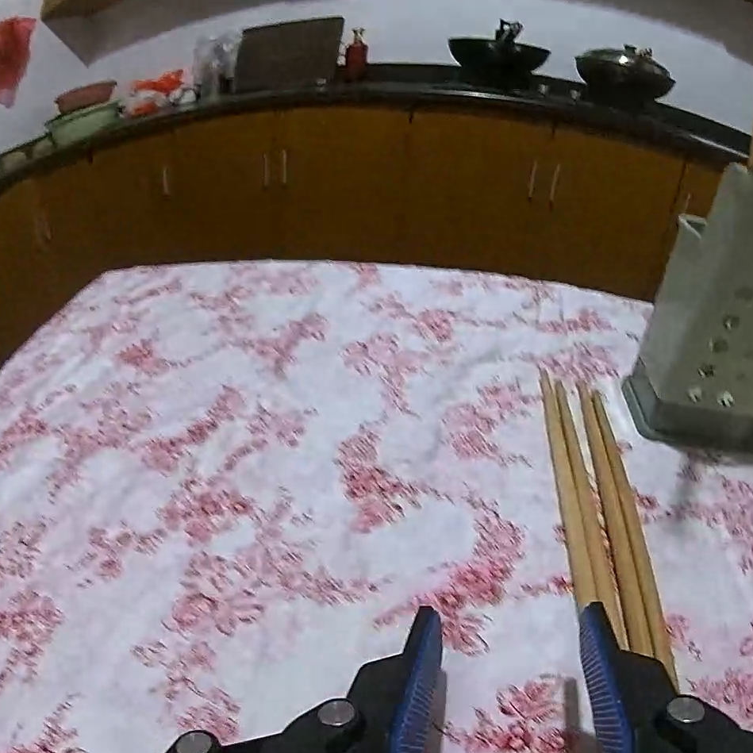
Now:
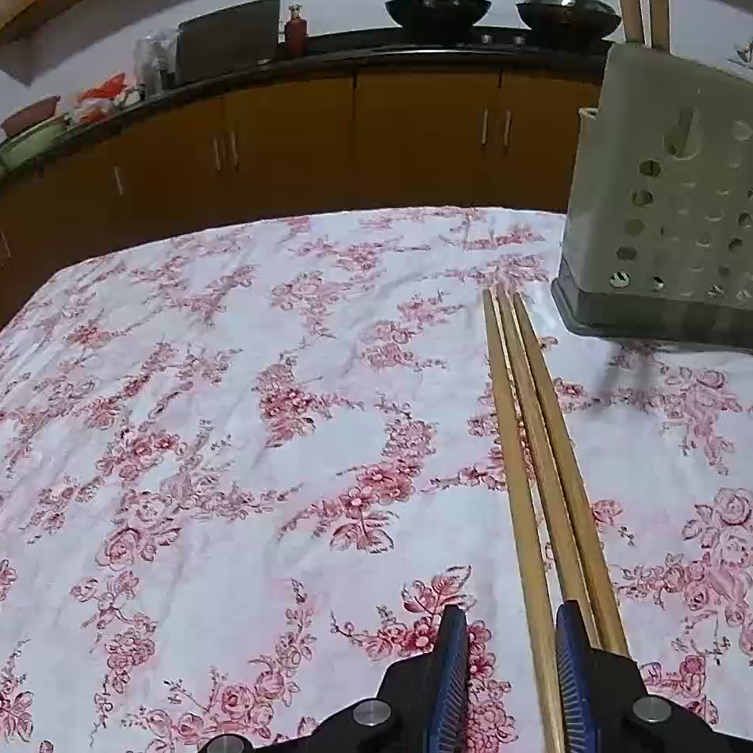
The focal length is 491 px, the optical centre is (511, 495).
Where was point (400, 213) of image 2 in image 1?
[470, 278]
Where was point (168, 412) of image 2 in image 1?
[240, 471]
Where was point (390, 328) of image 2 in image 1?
[472, 413]
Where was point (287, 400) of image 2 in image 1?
[372, 480]
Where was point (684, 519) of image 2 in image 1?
[742, 636]
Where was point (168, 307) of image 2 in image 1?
[232, 345]
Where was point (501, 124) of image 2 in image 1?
[550, 178]
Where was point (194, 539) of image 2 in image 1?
[279, 620]
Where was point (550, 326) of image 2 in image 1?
[624, 429]
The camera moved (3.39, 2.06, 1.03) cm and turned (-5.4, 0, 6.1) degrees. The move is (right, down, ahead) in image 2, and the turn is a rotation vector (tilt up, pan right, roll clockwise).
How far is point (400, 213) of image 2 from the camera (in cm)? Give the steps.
In image 1: (470, 278)
Lens distortion: too large to triangulate
Depth by eye ≈ 32.1 cm
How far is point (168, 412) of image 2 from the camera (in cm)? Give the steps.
In image 1: (240, 471)
Lens distortion: too large to triangulate
Depth by eye ≈ 17.6 cm
